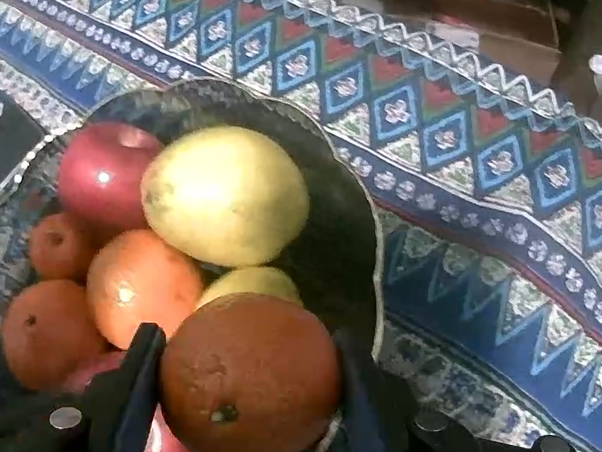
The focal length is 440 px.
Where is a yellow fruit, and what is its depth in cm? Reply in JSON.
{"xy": [223, 193], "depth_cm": 18.7}
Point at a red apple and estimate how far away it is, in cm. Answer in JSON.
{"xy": [106, 157], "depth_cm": 22.1}
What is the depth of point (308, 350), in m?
0.095
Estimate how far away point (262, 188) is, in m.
0.191
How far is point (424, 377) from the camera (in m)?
0.180
